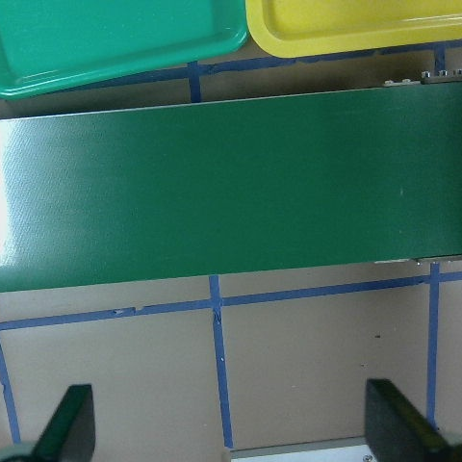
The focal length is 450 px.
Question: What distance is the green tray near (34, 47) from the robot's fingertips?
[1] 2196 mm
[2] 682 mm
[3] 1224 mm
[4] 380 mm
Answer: [4]

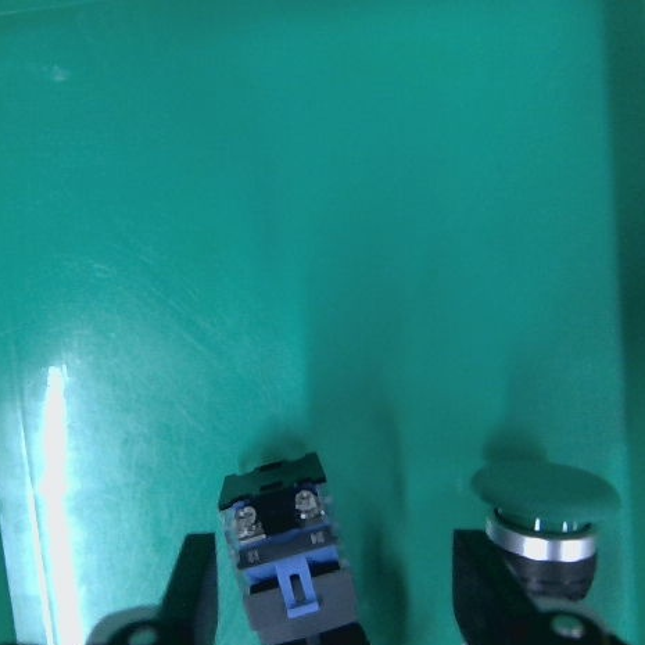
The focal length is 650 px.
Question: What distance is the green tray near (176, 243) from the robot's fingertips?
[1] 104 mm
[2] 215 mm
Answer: [1]

